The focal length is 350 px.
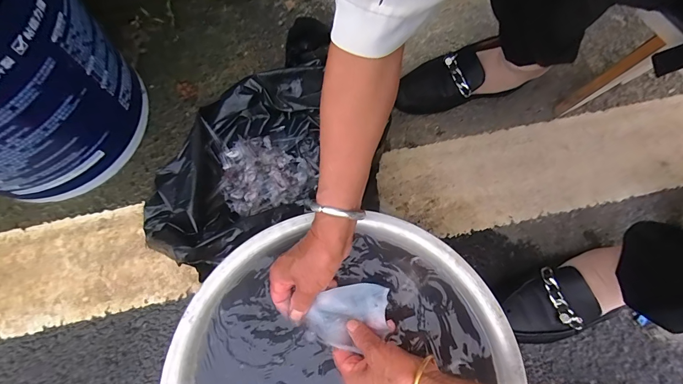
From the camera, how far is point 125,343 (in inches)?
18.32

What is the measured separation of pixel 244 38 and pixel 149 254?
388mm

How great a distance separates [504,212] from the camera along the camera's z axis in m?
0.523

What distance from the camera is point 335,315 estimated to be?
15.25 inches

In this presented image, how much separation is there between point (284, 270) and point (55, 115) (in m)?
0.315

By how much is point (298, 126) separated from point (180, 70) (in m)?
0.255

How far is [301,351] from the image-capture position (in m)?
0.376

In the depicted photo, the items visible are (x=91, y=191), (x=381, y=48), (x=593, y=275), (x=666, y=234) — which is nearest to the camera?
(x=381, y=48)

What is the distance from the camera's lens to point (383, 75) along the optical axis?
0.981 feet

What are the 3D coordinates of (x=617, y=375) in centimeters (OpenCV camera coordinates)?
(36.7, 24.4, 46.4)

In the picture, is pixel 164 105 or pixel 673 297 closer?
pixel 673 297

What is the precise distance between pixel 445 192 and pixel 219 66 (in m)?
0.430

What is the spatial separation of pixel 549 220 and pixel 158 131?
2.042ft

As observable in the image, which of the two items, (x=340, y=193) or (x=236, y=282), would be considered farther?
(x=236, y=282)

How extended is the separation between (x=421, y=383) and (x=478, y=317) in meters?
0.115

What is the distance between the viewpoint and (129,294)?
484 mm

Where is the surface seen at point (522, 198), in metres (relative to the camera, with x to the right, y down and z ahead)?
(0.276, 0.010, 0.530)

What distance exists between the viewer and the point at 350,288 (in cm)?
38.2

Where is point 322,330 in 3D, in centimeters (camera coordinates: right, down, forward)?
(-2.1, 15.3, 38.3)

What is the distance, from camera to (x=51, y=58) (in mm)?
362

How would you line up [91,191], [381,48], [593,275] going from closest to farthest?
[381,48], [593,275], [91,191]

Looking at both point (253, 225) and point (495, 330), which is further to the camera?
point (253, 225)

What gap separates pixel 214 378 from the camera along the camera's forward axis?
368 millimetres
